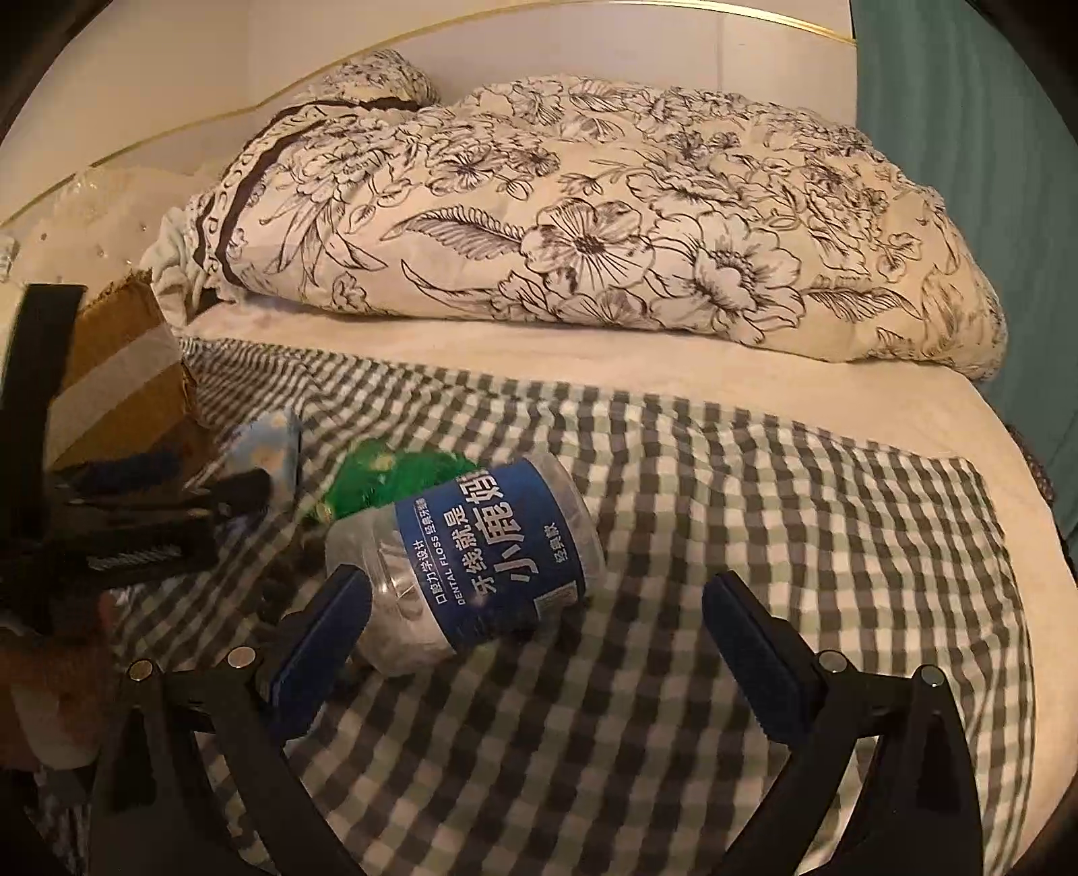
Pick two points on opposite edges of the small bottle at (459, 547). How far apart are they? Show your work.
Actual size ≈ 5.4 cm
Edges: (436, 486), (494, 637)
Apparent size = √((494 − 436)² + (637 − 486)²) = 162 px
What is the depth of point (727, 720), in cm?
11.7
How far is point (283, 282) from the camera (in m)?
0.378
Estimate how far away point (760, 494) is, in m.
0.181
